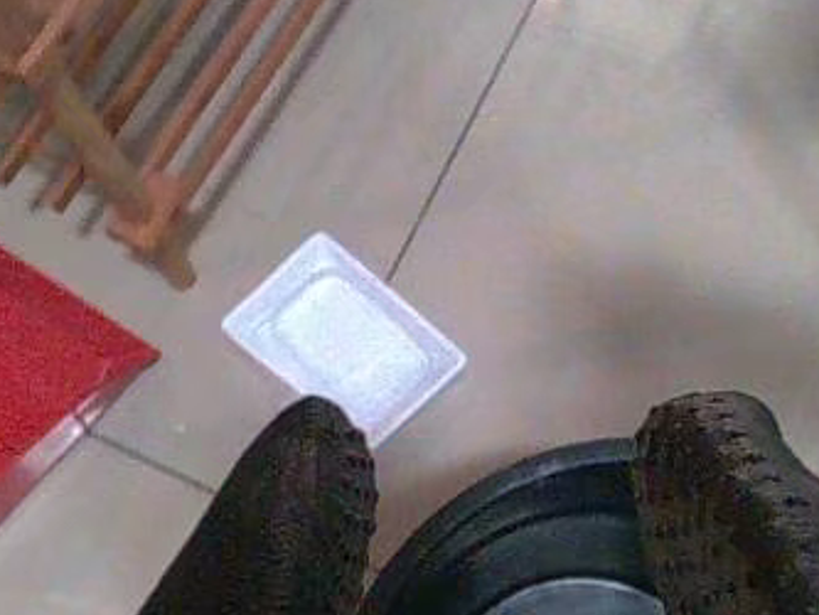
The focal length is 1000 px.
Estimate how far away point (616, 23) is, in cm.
75.5
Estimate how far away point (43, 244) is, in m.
0.717
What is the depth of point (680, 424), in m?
0.095
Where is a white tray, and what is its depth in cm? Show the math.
Position in the image: (345, 333)
Edge pixels: (267, 276), (421, 410)
Span in pixels = sqrt((421 - 267)**2 + (410 - 276)**2) = 204 px
True span ~ 14.7 cm
Depth = focal length * true span / span in pixels = 1000 * 14.7 / 204 = 72.1 cm
